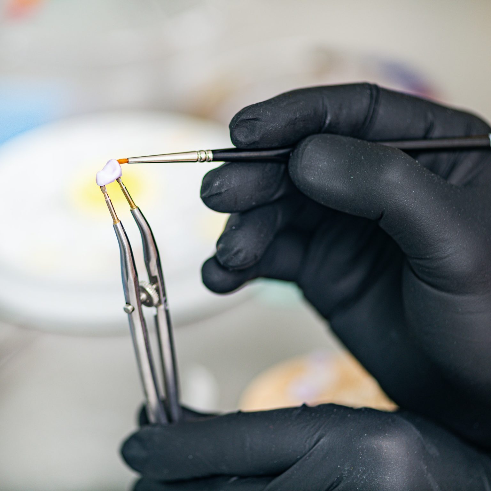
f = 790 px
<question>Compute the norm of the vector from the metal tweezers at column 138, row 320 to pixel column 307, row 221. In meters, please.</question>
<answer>0.085 m</answer>
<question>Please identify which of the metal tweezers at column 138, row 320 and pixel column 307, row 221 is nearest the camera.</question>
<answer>the metal tweezers at column 138, row 320</answer>
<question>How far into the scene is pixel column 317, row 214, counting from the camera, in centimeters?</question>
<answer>30.6 cm</answer>
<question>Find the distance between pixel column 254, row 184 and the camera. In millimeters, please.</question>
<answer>272 mm</answer>
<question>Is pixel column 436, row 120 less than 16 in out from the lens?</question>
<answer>yes</answer>
